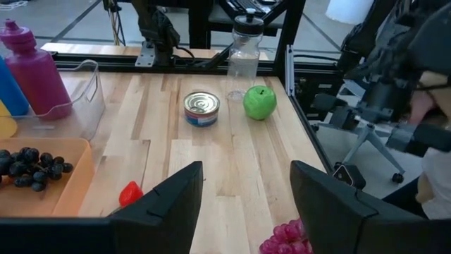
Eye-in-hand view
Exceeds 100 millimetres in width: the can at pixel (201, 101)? no
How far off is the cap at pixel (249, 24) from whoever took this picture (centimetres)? 48.8 centimetres
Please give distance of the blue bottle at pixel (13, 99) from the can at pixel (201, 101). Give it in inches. 15.2 inches
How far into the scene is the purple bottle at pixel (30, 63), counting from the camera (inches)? 16.5 inches
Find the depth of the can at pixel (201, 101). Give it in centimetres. 53.6 centimetres
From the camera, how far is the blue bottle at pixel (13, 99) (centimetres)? 46.3 centimetres
